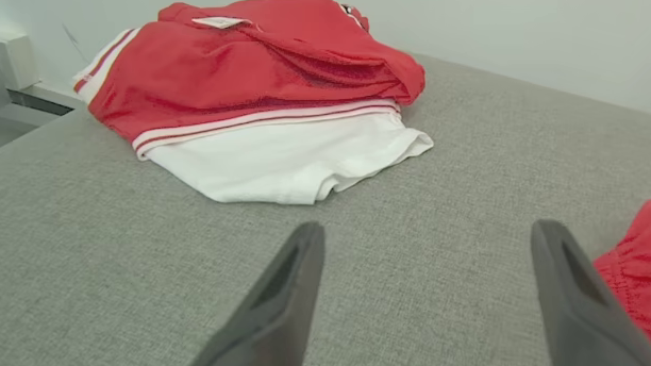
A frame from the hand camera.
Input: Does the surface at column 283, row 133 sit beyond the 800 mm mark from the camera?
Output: No.
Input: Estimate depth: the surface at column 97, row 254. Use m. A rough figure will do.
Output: Around 0.26 m.
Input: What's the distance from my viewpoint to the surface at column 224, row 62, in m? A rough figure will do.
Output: Around 0.37 m.
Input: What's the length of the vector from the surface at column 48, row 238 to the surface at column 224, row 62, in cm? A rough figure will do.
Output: Around 16 cm.
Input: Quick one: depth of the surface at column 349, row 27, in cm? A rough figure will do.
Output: Around 39 cm.
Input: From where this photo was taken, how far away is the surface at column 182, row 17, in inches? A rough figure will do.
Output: Around 16 in.
